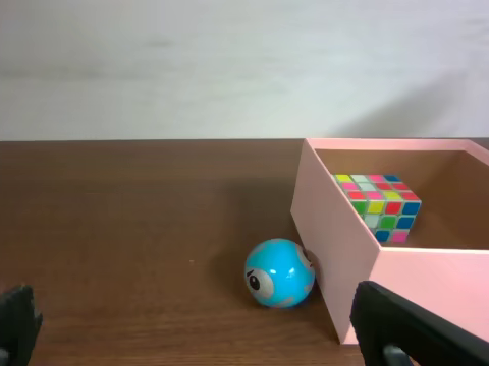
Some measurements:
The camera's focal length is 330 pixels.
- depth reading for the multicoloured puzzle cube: 13.5in.
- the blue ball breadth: 2.2in.
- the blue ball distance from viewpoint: 10.4in.
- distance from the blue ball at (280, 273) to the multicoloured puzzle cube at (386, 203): 6.3in.
